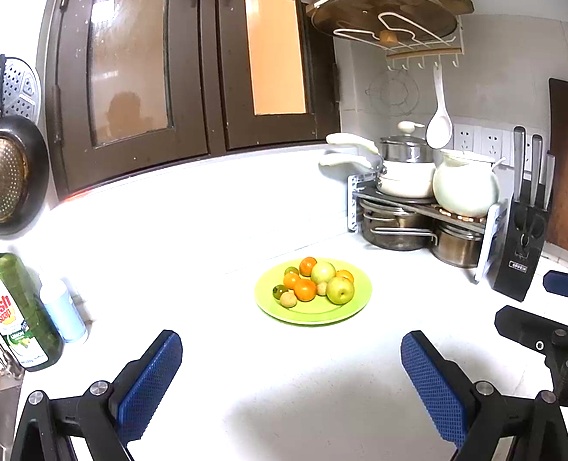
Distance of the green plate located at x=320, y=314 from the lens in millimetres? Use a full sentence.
The depth at the green plate located at x=320, y=314 is 410 mm.
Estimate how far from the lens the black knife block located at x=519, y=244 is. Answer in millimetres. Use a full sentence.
The black knife block located at x=519, y=244 lies at roughly 358 mm from the camera.
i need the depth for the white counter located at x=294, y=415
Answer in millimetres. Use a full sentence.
The white counter located at x=294, y=415 has a depth from the camera of 250 mm.
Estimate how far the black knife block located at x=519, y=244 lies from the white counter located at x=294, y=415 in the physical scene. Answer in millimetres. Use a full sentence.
From the white counter located at x=294, y=415 to the black knife block located at x=519, y=244 it is 492 mm.
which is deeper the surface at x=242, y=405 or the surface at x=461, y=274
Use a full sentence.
Depth comparison of the surface at x=242, y=405 and the surface at x=461, y=274: the farther is the surface at x=461, y=274.
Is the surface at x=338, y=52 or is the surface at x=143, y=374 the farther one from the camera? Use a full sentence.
Of the surface at x=338, y=52 and the surface at x=143, y=374, the one sitting further away is the surface at x=338, y=52.
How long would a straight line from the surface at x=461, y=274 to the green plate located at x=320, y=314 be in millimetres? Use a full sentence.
In the real scene, the surface at x=461, y=274 and the green plate located at x=320, y=314 are separated by 352 mm, point to point.
